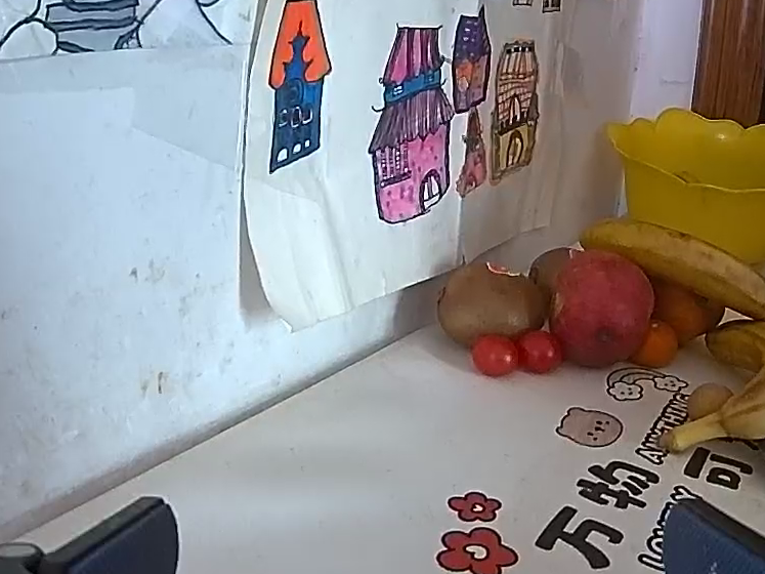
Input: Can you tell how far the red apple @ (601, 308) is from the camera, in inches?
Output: Depth: 17.0 inches.
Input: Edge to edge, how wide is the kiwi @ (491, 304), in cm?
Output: Maybe 4.7 centimetres.
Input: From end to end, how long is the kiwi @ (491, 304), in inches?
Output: My estimate is 2.6 inches.
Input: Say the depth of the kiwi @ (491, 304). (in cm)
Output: About 44.7 centimetres.
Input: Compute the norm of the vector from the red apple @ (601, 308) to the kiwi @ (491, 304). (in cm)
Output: Approximately 6.5 centimetres.
